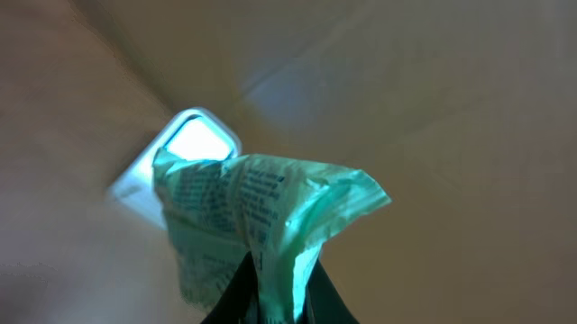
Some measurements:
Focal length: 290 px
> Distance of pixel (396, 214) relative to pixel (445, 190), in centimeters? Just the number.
7.6
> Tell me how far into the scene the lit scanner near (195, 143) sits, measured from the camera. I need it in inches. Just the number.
13.5
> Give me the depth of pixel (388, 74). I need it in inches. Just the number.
12.2
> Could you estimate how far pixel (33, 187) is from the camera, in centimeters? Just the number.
28.3
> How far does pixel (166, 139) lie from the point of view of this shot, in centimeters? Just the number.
32.6
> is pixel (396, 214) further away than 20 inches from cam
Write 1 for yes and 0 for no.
0
